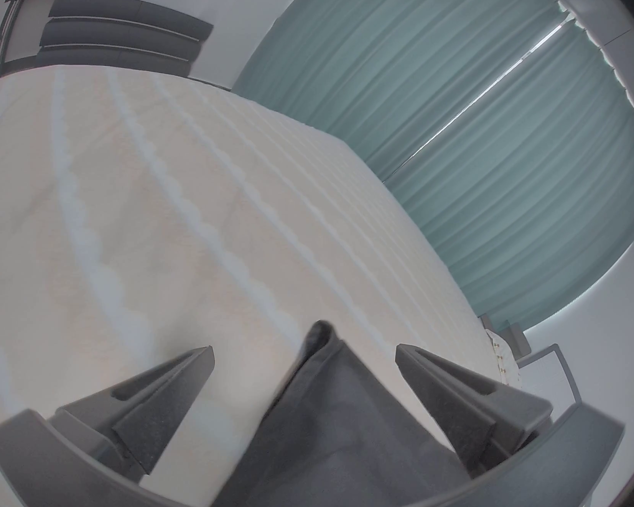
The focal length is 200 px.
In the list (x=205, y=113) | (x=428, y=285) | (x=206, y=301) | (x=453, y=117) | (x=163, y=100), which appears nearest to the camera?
(x=206, y=301)

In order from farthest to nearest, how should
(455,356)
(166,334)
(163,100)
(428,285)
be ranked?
(428,285), (455,356), (163,100), (166,334)

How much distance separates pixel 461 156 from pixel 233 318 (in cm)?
150.5

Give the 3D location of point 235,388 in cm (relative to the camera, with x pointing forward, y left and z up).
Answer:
(9.0, 4.4, -7.4)

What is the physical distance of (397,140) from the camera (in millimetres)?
1176

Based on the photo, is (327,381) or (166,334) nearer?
(166,334)

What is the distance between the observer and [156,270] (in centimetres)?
9.4

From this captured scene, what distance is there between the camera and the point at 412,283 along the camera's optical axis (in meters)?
0.388

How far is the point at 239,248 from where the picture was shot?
0.485 feet

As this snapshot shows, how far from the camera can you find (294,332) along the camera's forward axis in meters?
0.138

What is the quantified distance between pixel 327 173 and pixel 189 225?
1.152ft

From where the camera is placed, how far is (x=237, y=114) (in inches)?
11.93

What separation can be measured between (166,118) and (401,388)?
1.328 feet

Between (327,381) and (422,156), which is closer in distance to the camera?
(327,381)

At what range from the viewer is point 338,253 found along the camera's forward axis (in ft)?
0.805

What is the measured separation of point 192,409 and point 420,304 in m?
0.390

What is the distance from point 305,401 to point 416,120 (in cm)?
152.0

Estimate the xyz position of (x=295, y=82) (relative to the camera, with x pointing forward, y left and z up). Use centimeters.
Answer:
(127.0, 15.1, 136.1)

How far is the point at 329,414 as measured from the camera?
0.109m

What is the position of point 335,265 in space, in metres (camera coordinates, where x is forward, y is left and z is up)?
(0.224, -0.021, -0.014)

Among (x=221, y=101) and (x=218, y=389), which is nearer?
(x=218, y=389)

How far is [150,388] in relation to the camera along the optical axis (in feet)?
0.143

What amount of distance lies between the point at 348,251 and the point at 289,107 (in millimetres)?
1634
